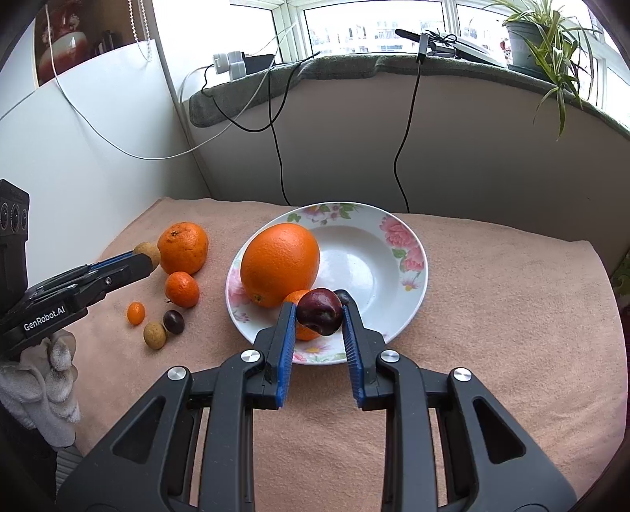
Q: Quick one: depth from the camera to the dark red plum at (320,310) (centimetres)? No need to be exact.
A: 11 centimetres.
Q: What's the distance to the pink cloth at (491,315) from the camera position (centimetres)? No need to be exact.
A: 17 centimetres.
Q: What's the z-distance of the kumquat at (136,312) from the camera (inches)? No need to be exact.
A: 9 inches.
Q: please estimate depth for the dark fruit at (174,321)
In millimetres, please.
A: 205 millimetres.
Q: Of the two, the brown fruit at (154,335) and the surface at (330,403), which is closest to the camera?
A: The surface at (330,403).
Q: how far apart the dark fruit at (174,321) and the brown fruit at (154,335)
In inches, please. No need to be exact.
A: 1 inch.
